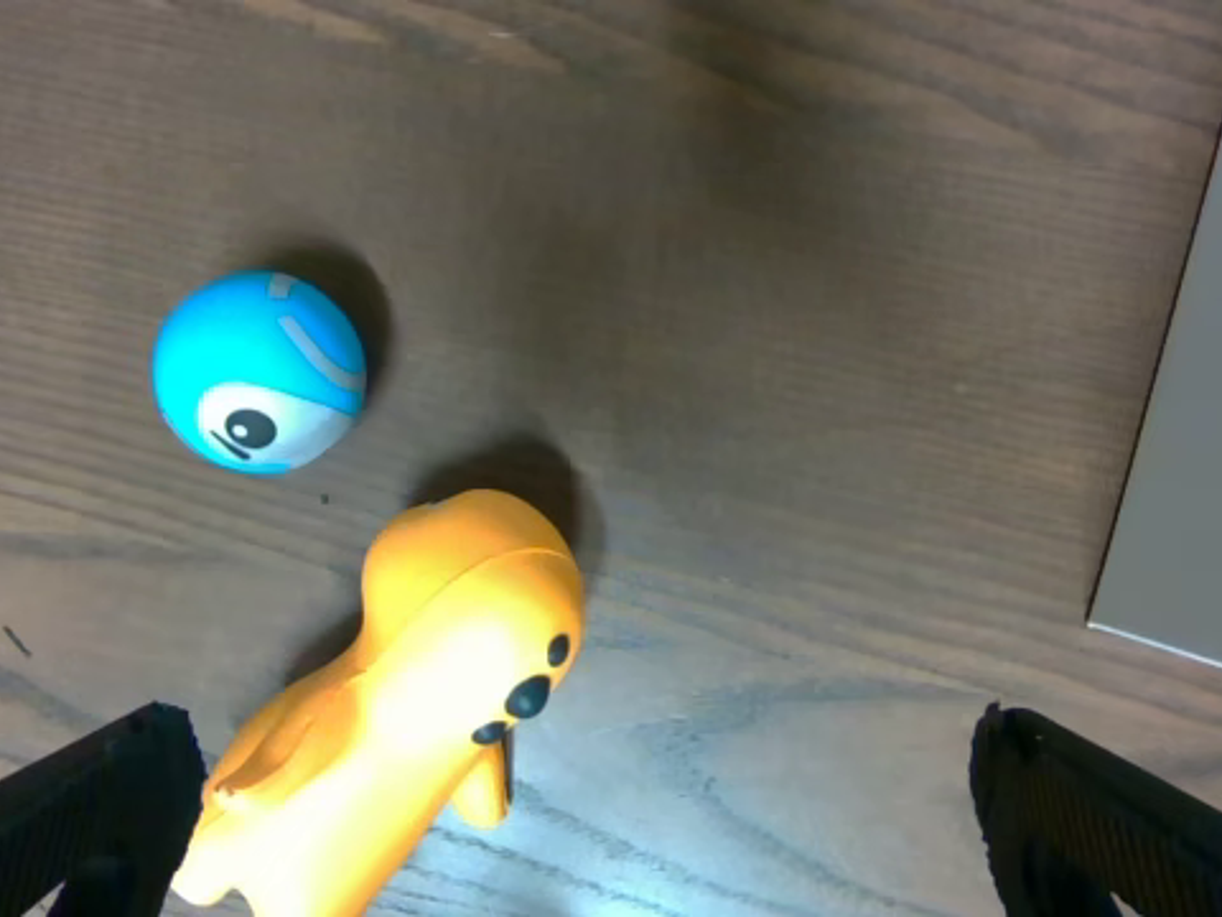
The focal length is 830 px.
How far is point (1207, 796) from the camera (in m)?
0.27
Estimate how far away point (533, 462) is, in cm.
27.5
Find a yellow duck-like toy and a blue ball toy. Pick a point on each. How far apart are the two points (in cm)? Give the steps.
Yellow duck-like toy: pixel (370, 747), depth ≈ 21.0 cm
Blue ball toy: pixel (255, 355), depth ≈ 21.9 cm
Offset across the image ≈ 10.6 cm
Depth offset = 21.9 - 21.0 = 0.9 cm
Total distance = √(offset across the image² + depth offset²) = √(10.6² + 0.9²) = 10.6 cm
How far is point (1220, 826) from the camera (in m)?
0.06
